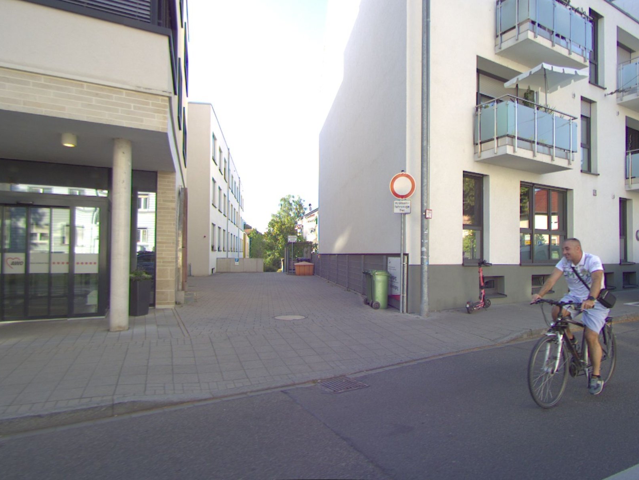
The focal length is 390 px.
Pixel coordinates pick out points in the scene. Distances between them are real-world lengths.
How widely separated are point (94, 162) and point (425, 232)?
7.22 m

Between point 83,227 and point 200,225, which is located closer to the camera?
point 83,227

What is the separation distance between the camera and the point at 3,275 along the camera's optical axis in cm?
789

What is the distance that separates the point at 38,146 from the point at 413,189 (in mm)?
7333

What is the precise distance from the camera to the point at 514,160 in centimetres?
980

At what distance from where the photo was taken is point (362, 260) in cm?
1330

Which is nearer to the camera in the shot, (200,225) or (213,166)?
(200,225)

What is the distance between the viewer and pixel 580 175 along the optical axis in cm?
1327

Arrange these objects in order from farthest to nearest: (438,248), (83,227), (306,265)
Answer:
1. (306,265)
2. (438,248)
3. (83,227)

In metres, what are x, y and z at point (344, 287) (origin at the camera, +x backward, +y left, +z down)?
(-15.74, -1.03, 1.83)

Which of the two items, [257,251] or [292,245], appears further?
[257,251]

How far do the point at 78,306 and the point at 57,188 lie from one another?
4.12m

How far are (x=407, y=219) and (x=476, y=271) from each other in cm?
257

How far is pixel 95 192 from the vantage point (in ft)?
38.2

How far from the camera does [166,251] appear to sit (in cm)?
988

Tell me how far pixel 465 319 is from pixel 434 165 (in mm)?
3661

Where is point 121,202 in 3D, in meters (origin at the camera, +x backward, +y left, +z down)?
(-7.08, 3.53, -0.64)

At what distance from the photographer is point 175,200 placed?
12.3 metres

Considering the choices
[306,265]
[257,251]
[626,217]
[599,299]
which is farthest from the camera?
[257,251]

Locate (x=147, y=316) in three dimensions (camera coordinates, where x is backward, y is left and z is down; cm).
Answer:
(-971, 422, 179)

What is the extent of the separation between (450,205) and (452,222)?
41 centimetres

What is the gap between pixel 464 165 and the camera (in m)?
10.3

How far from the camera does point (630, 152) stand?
55.2ft
